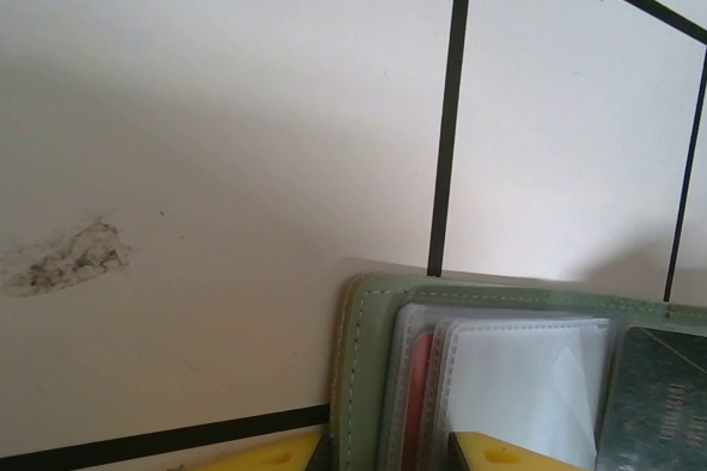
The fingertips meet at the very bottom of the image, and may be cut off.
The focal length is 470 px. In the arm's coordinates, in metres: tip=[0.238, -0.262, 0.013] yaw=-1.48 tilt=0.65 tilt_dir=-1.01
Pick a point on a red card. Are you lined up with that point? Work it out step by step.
Red card: pixel (419, 398)
Spot straight below the gripper: (387, 453)
Offset right in the picture ≈ 0.006 m
Offset up in the picture ≈ 0.011 m
Picture right, in the arm's axes = (cos(yaw), sin(yaw)) = (cos(-1.48), sin(-1.48)) = (0.091, -0.996)
Picture up, in the arm's axes = (-sin(yaw), cos(yaw)) = (0.996, 0.091)
Move = offset right × picture right + offset up × picture up = 0.006 × (0.091, -0.996) + 0.011 × (0.996, 0.091) = (0.012, -0.005) m
Target = tip + move = (0.238, -0.262) + (0.012, -0.005) = (0.250, -0.267) m
Length of the move = √(0.012² + (-0.005)²) = 0.013 m
Lined up (within 0.02 m)? 0.013 < 0.02, so yes
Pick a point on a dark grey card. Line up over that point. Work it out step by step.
Dark grey card: pixel (682, 410)
Spot straight below the gripper: (387, 453)
Offset right in the picture ≈ 0.072 m
Offset up in the picture ≈ -0.002 m
Picture right, in the arm's axes = (cos(yaw), sin(yaw)) = (cos(-1.48), sin(-1.48)) = (0.091, -0.996)
Picture up, in the arm's axes = (-sin(yaw), cos(yaw)) = (0.996, 0.091)
Move = offset right × picture right + offset up × picture up = 0.072 × (0.091, -0.996) + (-0.002) × (0.996, 0.091) = (0.005, -0.072) m
Target = tip + move = (0.238, -0.262) + (0.005, -0.072) = (0.243, -0.334) m
Length of the move = √(0.005² + (-0.072)²) = 0.072 m
Lined up before moving (within 0.02 m)? 0.072 ≥ 0.02, so no
